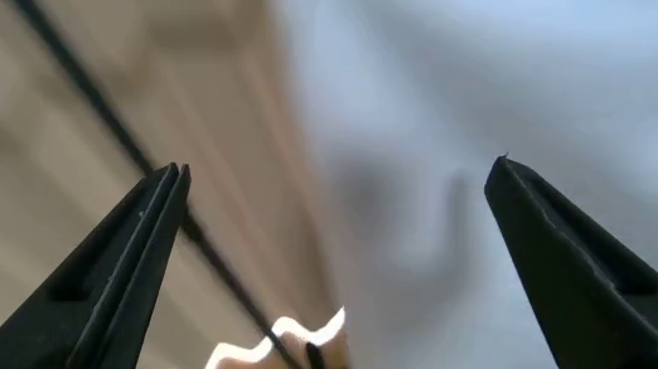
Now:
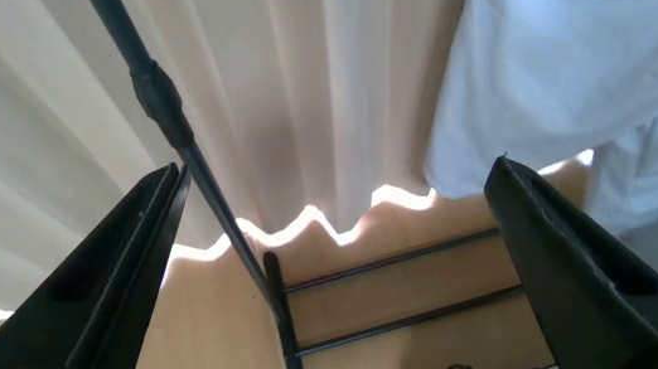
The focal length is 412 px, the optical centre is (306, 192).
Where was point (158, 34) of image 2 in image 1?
[174, 152]
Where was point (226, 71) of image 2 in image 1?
[232, 174]
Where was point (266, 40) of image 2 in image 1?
[260, 145]
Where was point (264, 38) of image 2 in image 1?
[258, 143]
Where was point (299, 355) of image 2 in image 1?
out of view
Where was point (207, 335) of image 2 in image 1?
out of view
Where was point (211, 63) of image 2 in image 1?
[219, 169]
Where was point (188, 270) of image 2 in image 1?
out of view
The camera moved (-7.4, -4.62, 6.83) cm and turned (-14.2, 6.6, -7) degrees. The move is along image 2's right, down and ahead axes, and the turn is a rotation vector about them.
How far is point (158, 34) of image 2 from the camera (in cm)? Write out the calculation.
Same point in image 1: (174, 152)
Lens distortion: small
With the camera's turn undone = (174, 152) rotated by (14.2, -6.6, 7) degrees = (122, 18)
Shift in x = 122 - 158 = -36 px
Pixels from centre = 122 - 306 = -184 px
Depth = (focal length · move right - pixels from centre · move ahead) / shift = (412 · (-7.4) - (-184) · 6.83) / (-36) = (-3048.8 - (-1256.72)) / (-36) = -1792.08 / (-36) = 49.8 cm
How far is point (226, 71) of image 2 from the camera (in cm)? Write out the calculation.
Same point in image 1: (232, 174)
Lens distortion: small
With the camera's turn undone = (232, 174) rotated by (14.2, -6.6, 7) degrees = (186, 54)
Shift in x = 186 - 226 = -40 px
Pixels from centre = 186 - 306 = -120 px
Depth = (focal length · move right - pixels from centre · move ahead) / shift = (412 · (-7.4) - (-120) · 6.83) / (-40) = (-3048.8 - (-819.6)) / (-40) = -2229.2 / (-40) = 55.7 cm
